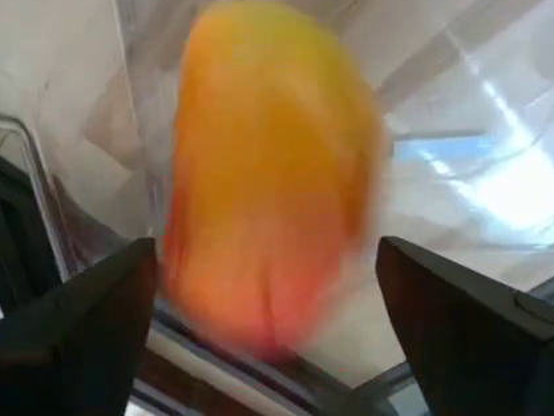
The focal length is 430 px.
Operator: How much reach is still needed along the approach axis to get level with the blurred orange fruit at 266,169?
Robot: 0.3 inches.
Operator: Estimate the left/right move needed to align the gripper with the blurred orange fruit at 266,169.
Robot: 0.1 inches left.
